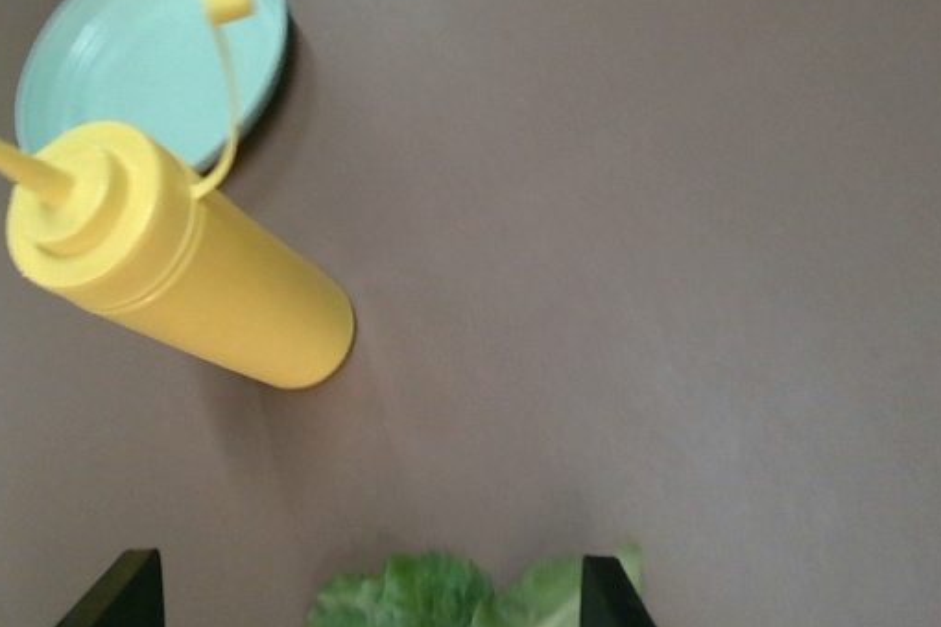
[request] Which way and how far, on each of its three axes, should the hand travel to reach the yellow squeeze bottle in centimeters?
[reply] 8 to the left, 8 up, 7 forward
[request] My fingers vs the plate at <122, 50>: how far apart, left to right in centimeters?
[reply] 19 to the left
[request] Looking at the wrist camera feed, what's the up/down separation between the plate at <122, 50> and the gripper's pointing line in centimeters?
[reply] 20 up
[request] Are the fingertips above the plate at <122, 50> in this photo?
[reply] no
